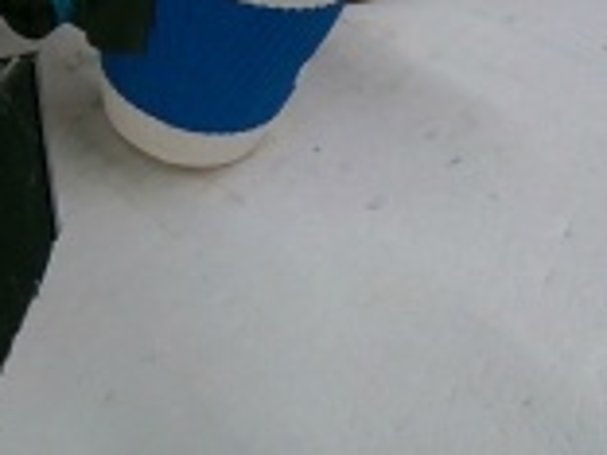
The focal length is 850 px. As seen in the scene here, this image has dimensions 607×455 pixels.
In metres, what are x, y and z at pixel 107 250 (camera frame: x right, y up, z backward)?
(-0.058, -0.006, -0.248)

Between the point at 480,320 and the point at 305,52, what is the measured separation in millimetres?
88

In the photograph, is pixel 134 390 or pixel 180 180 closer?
pixel 134 390

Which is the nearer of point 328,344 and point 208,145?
point 328,344

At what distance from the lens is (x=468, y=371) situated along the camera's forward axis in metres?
0.21

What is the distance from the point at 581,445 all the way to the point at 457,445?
0.03 metres

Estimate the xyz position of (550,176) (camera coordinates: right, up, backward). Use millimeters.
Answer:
(76, 16, -261)

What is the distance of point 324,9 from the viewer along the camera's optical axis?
0.735ft

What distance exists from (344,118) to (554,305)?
9.8cm

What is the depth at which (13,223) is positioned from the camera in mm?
96

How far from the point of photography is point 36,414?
21.1 cm

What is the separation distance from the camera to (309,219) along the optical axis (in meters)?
0.25

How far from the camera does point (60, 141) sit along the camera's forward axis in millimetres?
285

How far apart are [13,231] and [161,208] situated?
16.5 centimetres

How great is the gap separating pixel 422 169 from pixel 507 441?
0.10 m

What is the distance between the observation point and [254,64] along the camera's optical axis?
0.757 ft

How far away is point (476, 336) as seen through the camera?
0.726 feet

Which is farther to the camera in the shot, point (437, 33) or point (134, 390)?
point (437, 33)

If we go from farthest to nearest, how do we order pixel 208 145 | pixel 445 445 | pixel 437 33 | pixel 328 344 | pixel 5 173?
pixel 437 33 → pixel 208 145 → pixel 328 344 → pixel 445 445 → pixel 5 173

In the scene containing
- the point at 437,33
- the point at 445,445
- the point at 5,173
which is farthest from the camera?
the point at 437,33

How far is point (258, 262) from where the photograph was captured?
24.3 centimetres

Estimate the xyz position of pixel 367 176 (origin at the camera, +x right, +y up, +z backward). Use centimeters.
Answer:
(2.0, 1.6, -26.5)

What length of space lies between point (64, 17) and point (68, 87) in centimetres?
9.8
